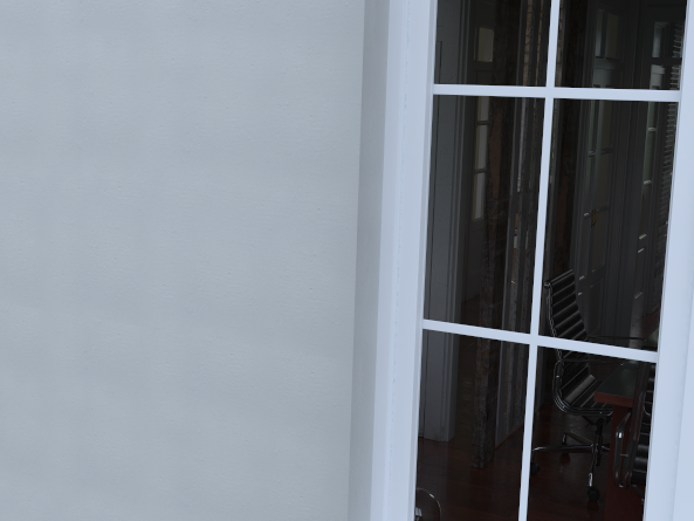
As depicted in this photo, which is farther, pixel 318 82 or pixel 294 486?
pixel 294 486

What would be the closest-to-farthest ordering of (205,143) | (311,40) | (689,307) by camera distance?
1. (689,307)
2. (311,40)
3. (205,143)

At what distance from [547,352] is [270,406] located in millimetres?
3924

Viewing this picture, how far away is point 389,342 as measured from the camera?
246cm

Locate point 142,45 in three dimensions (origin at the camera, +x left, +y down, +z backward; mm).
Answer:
(563, -592, -2829)

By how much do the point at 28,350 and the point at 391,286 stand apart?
134 cm

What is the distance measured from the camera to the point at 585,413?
199 inches

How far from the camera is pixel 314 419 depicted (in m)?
2.75

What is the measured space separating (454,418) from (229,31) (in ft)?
11.8

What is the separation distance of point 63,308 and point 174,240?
480 mm

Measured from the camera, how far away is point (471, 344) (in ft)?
26.1

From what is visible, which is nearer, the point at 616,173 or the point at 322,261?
the point at 322,261

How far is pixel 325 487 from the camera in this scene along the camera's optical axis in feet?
9.05

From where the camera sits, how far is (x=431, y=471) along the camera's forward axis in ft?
17.5

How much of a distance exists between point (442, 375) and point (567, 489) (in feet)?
3.08

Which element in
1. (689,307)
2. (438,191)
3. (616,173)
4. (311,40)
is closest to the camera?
(689,307)

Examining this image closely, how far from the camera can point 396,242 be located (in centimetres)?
242

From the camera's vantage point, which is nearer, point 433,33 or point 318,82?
point 433,33

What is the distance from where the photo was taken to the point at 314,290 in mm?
2690

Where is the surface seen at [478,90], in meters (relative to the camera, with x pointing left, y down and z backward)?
(-0.29, -0.38, -2.31)

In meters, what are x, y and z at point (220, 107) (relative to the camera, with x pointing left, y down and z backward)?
(0.34, -0.41, -2.74)

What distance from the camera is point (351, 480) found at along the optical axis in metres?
2.43

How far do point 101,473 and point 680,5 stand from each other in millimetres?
5814
